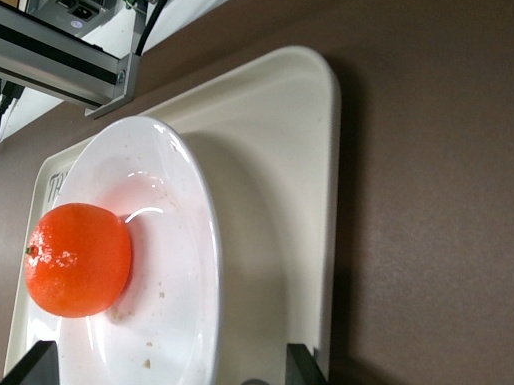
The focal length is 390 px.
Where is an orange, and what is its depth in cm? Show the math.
Location: (77, 259)
Edge pixels: (74, 318), (83, 203)
Span in the image = sqrt((83 - 74)^2 + (318 - 203)^2) = 115 px
Real span ≈ 7.3 cm
Distance = focal length * real span / span in the image = 390 * 7.3 / 115 = 24.8 cm
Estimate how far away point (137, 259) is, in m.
0.25
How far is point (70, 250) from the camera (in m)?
0.23
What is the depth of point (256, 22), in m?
0.22
